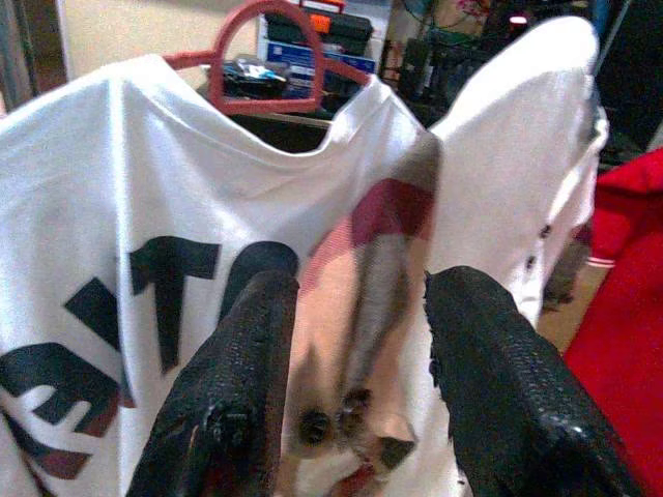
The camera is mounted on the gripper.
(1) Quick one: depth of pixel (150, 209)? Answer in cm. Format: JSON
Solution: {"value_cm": 23.9}
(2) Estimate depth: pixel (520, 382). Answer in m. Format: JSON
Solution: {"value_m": 0.062}
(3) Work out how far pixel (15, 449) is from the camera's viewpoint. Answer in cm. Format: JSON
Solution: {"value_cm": 23.8}
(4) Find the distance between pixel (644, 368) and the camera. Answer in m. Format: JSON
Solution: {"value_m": 0.426}
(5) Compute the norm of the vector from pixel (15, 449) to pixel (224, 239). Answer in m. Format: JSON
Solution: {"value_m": 0.167}
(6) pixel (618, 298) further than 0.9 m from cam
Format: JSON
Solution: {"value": false}
